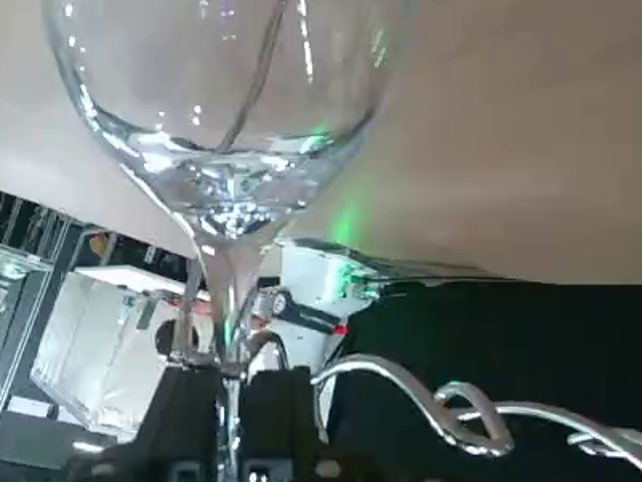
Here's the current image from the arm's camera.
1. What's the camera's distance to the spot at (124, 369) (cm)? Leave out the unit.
393.1
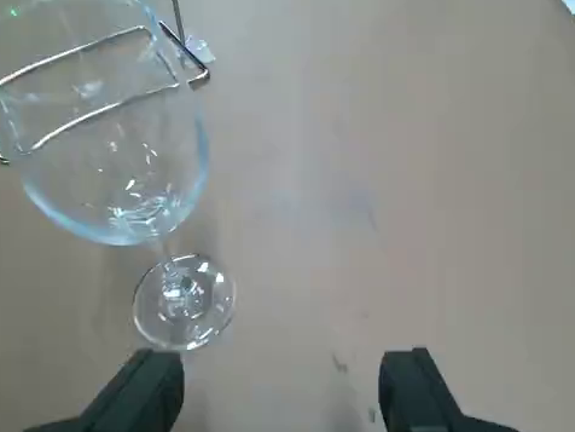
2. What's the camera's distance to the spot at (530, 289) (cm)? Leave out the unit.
31.7
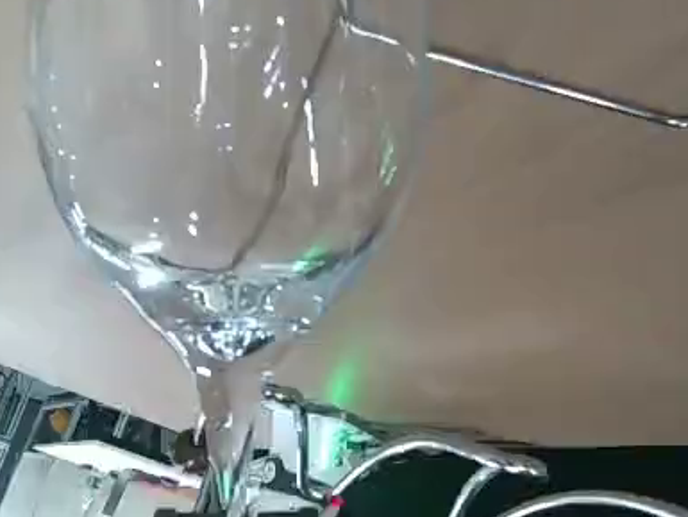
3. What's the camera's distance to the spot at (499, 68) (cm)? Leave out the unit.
40.3
